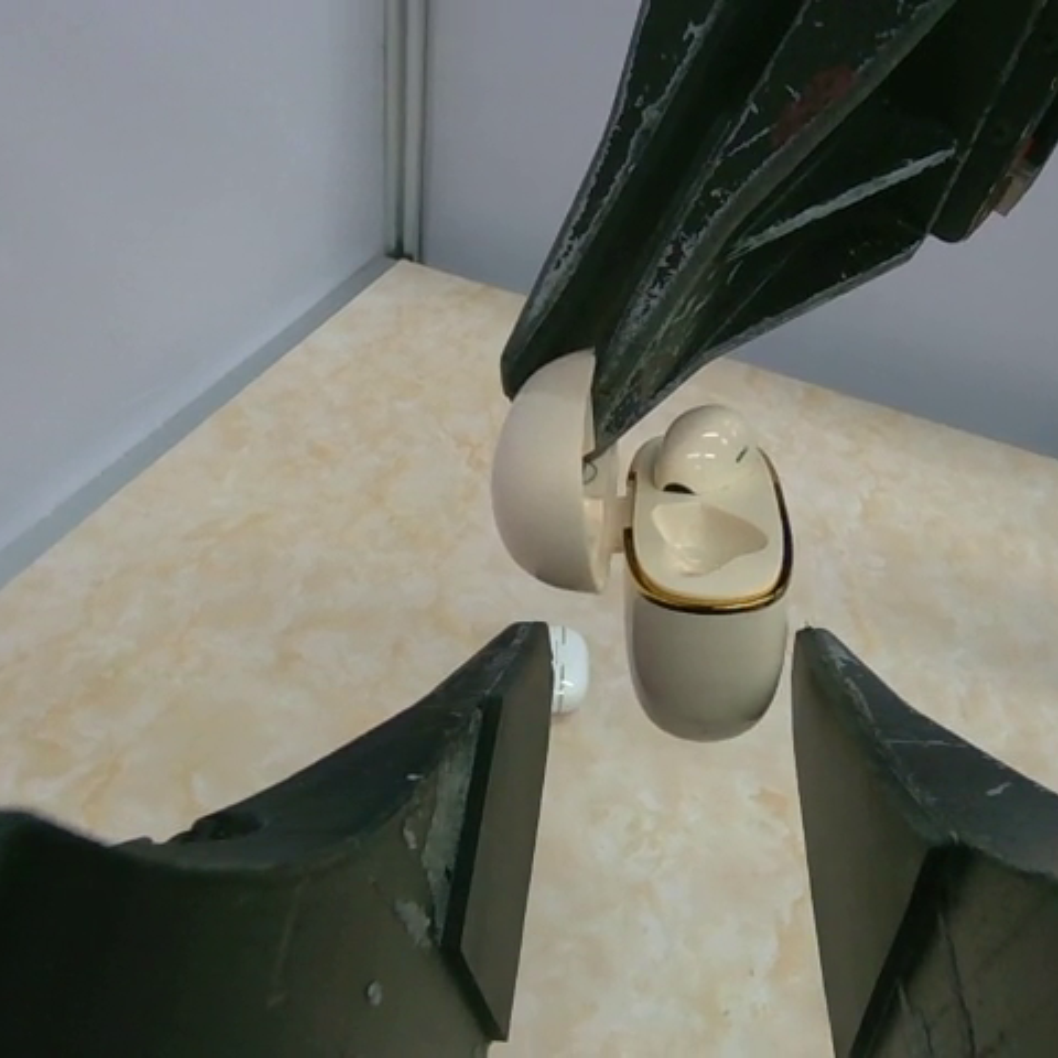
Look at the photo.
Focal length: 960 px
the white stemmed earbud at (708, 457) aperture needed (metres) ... 0.016
